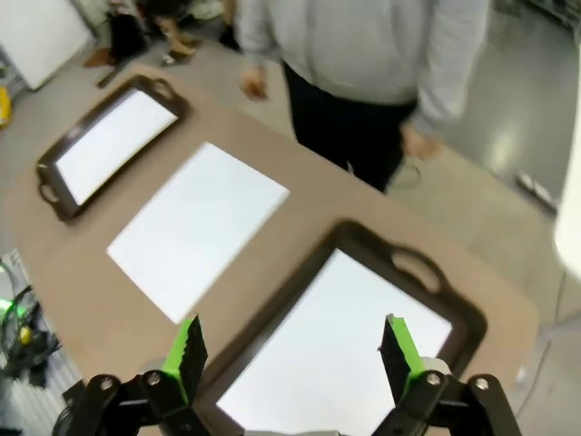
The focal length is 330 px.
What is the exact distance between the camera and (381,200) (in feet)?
1.80

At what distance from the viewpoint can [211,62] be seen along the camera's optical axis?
2.26 metres

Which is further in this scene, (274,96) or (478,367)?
(274,96)

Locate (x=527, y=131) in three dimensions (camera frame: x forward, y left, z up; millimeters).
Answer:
(1745, -1580, 652)

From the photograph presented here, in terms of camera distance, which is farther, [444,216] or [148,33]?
[148,33]

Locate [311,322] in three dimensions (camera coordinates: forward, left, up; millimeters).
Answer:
(465, -27, -137)

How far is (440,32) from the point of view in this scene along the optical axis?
0.43 m

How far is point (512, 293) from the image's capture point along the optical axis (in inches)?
17.90

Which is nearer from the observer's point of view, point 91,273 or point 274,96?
point 91,273

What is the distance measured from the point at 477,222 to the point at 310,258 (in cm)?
135.0

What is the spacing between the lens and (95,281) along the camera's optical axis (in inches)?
20.83

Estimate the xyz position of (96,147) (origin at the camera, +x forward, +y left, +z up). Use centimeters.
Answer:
(67.9, 47.6, 19.5)

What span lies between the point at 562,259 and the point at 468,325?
10.93 inches

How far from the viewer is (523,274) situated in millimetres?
1356

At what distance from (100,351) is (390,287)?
1.620 ft

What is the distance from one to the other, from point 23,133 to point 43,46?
1.02 metres

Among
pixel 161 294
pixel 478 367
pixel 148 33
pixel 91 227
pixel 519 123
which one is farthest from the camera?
pixel 148 33

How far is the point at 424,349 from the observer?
42.9cm

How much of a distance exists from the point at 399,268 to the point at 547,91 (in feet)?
8.80

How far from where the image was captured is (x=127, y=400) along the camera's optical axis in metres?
0.09

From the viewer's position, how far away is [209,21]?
2.63m

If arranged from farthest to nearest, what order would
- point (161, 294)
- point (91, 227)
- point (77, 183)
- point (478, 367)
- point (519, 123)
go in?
point (519, 123) > point (77, 183) > point (91, 227) > point (161, 294) > point (478, 367)

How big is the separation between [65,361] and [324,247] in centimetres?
66.1
